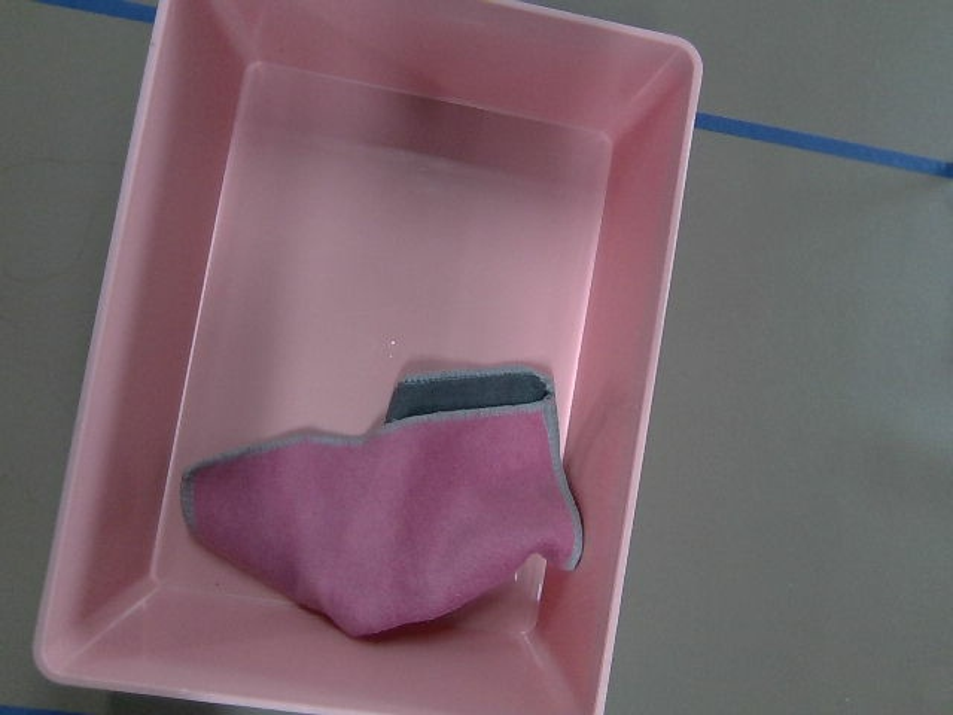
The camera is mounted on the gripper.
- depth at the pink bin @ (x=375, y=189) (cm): 40.6
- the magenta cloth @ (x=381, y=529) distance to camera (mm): 366
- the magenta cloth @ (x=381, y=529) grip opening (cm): 10.2
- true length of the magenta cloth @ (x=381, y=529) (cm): 19.4
